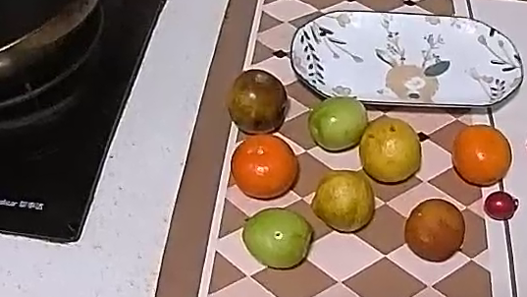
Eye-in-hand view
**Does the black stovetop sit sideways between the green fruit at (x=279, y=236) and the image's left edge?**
Yes.

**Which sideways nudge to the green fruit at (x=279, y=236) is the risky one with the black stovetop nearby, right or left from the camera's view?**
Left.

